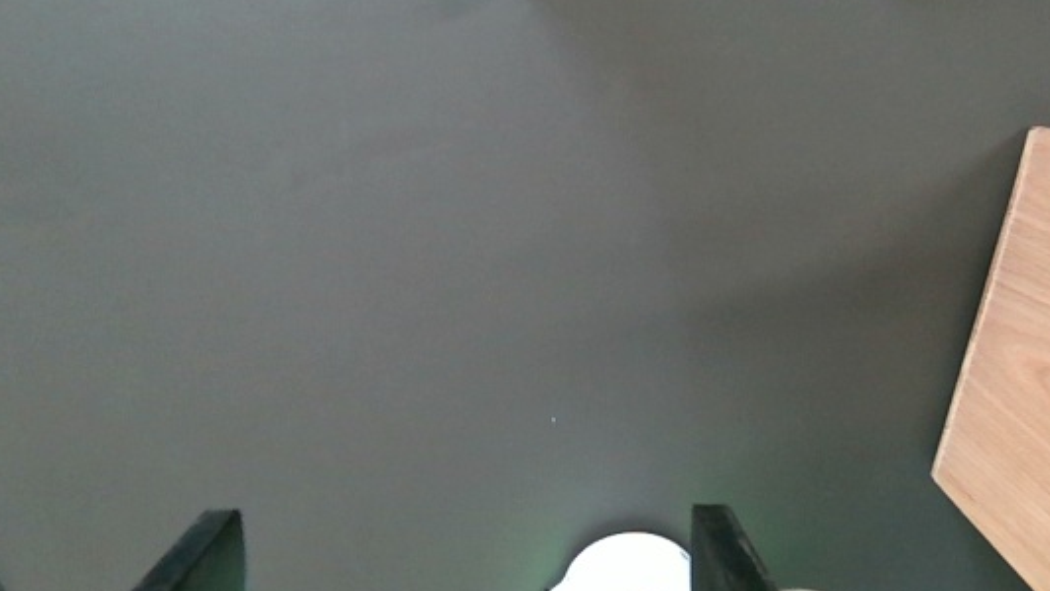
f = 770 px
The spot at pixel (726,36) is 0.0 centimeters above the tabletop.
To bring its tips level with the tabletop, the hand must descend 53.2 centimeters.
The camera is 67.1 centimeters above the tabletop.
